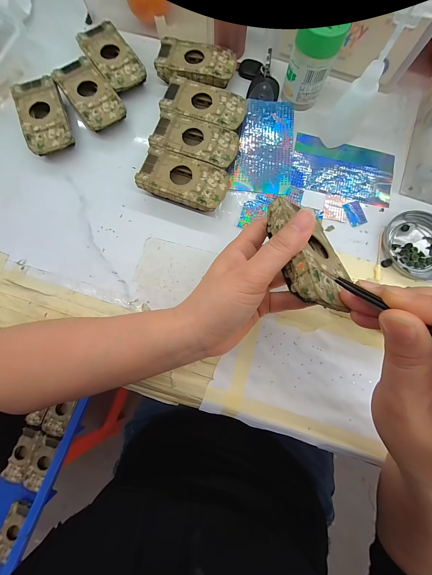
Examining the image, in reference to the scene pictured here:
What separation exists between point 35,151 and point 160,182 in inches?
5.98

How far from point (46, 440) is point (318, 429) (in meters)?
0.523

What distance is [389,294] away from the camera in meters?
0.115

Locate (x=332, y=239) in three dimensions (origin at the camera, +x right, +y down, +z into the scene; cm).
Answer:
(13.4, -5.5, 27.0)

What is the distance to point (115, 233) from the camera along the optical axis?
27.1cm

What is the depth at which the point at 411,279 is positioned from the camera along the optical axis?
0.260 metres

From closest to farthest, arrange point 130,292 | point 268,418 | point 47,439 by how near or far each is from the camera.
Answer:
point 268,418 < point 130,292 < point 47,439

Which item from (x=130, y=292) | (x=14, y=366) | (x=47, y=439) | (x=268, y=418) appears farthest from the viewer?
(x=47, y=439)

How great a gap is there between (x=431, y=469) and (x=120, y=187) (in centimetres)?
35.0

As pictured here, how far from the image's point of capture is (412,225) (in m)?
0.273

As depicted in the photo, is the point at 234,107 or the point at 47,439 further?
the point at 47,439

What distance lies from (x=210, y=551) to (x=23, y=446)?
47.7 centimetres

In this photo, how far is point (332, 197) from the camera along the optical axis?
0.915ft

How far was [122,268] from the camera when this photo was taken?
0.859ft

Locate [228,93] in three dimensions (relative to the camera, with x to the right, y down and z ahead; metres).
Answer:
(0.015, -0.232, 0.281)

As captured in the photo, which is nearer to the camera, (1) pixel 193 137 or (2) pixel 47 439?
(1) pixel 193 137

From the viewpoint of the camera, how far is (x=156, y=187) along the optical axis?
10.07 inches

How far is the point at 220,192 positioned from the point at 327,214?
0.128m

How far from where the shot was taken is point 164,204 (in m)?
0.278

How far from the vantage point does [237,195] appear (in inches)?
11.01

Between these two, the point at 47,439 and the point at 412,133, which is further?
the point at 47,439

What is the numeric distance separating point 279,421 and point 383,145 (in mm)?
351

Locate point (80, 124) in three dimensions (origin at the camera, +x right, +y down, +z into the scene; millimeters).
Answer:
(-172, -207, 298)
